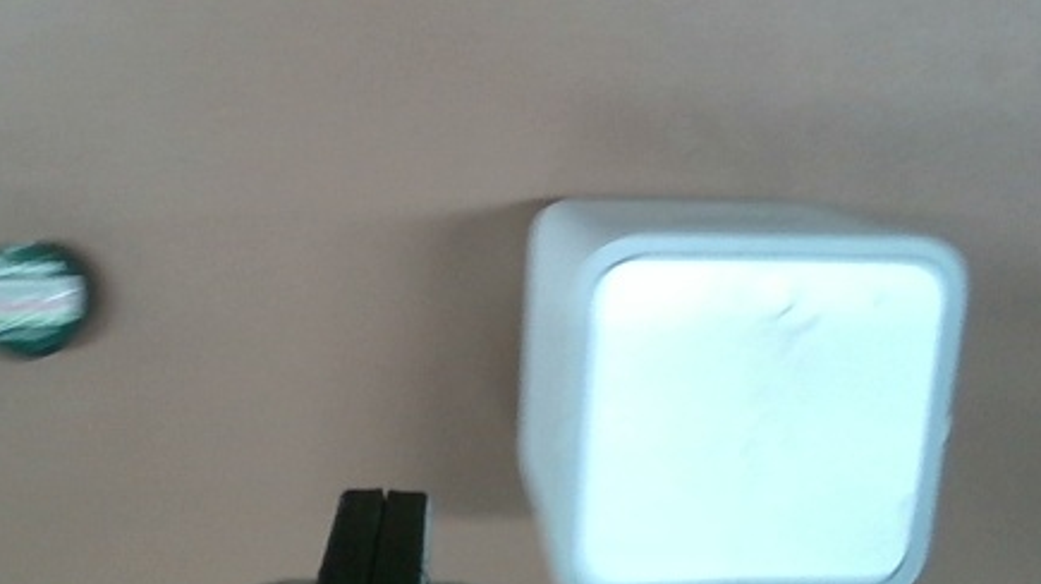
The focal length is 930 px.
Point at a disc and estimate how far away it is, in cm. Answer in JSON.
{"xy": [27, 300], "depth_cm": 41.2}
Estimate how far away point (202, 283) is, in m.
0.437
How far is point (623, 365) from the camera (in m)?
0.332
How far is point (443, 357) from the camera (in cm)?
45.3
